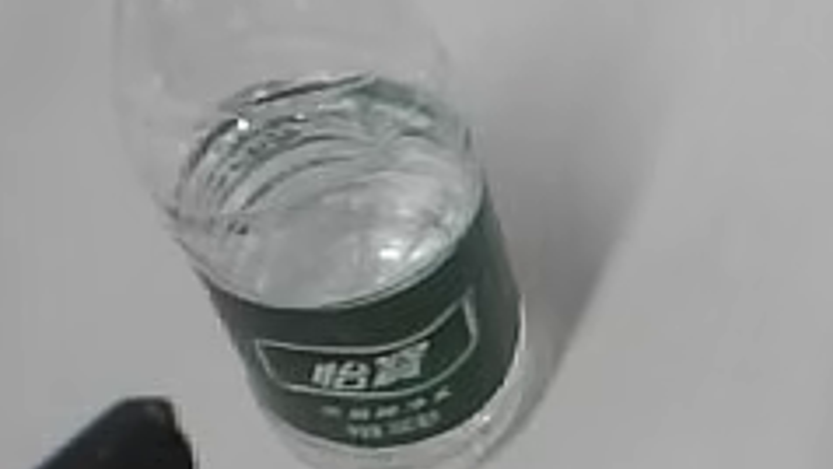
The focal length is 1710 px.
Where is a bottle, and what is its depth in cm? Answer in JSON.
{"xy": [295, 131], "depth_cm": 29.6}
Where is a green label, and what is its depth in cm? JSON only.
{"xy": [390, 372], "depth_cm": 33.3}
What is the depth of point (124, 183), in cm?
44.1
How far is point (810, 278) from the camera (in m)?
0.408
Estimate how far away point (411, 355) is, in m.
0.331
